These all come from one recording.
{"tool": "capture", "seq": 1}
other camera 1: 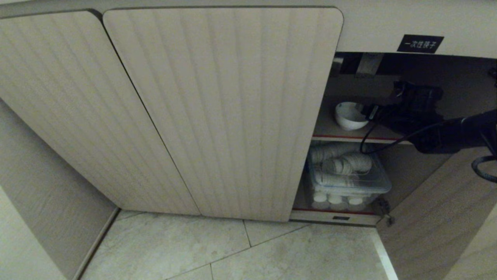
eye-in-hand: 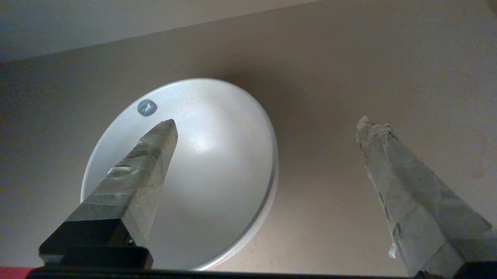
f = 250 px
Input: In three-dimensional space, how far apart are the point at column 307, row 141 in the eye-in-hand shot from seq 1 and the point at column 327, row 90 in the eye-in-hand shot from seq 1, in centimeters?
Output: about 5.5 centimeters
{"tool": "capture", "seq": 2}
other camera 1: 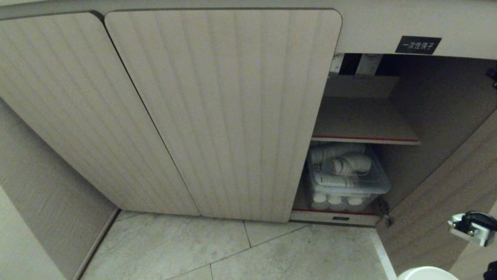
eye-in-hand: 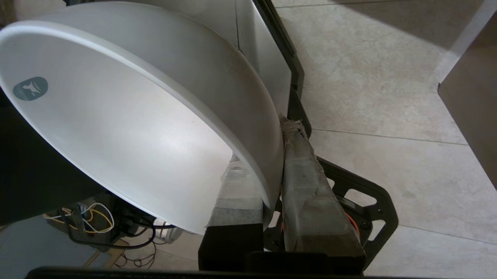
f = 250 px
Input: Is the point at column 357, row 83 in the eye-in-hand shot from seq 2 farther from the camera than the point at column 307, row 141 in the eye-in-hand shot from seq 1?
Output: yes
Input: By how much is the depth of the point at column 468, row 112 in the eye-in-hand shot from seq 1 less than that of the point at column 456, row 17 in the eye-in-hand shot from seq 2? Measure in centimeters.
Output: 31.3 centimeters
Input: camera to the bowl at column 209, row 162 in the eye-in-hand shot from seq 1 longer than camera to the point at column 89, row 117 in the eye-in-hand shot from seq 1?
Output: no
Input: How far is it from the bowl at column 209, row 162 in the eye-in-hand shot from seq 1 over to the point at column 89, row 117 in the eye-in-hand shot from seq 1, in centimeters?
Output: about 17.4 centimeters
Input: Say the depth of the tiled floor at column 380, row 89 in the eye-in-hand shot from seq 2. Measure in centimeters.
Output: about 62.1 centimeters
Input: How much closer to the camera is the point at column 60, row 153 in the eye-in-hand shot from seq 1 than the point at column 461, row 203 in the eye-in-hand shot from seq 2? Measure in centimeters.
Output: 44.2 centimeters
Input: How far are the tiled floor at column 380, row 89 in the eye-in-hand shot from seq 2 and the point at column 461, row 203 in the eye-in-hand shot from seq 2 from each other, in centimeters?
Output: about 42.6 centimeters
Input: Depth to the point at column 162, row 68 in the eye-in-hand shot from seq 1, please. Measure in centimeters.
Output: about 28.4 centimeters
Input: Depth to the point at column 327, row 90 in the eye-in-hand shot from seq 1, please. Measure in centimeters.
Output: about 22.6 centimeters
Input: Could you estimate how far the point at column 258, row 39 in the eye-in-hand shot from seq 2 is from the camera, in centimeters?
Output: about 42.3 centimeters
